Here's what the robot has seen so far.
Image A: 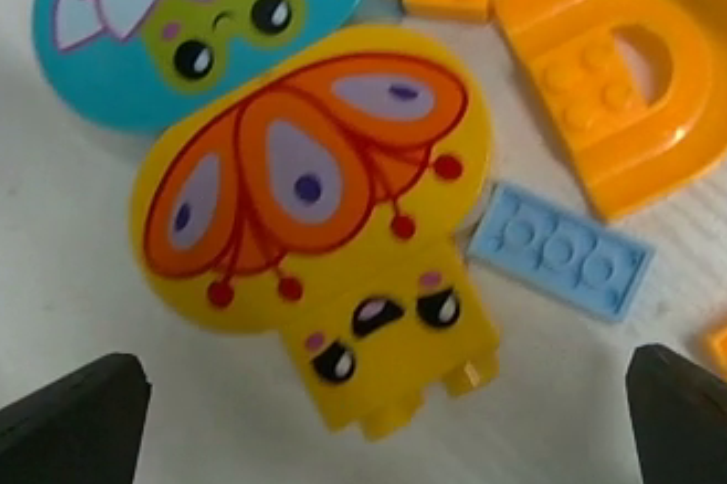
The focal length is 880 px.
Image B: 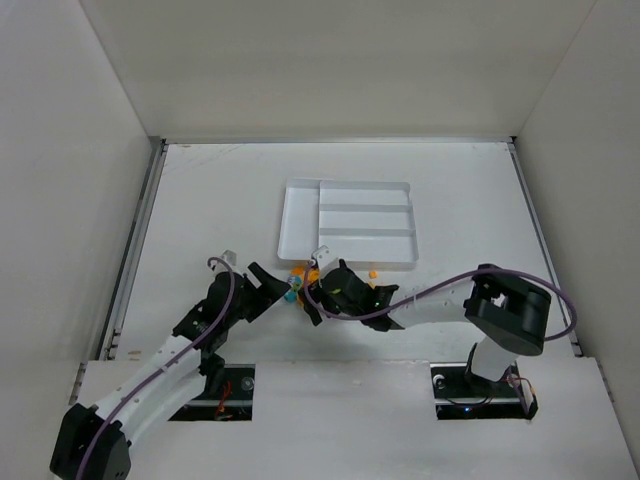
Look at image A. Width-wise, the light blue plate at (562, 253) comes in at 0.016 m.
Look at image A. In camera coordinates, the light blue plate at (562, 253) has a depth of 0.164 m.
